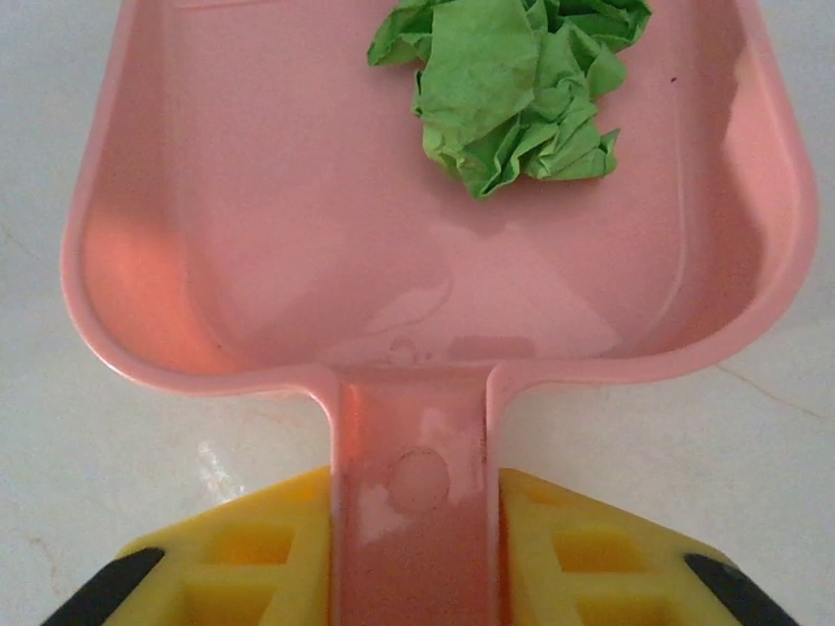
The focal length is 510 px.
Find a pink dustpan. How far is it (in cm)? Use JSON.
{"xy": [262, 196], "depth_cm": 12.6}
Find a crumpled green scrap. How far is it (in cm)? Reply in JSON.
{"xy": [516, 91], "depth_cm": 10.3}
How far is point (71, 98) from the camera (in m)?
0.139
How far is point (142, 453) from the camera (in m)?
0.118
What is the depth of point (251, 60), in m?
0.134
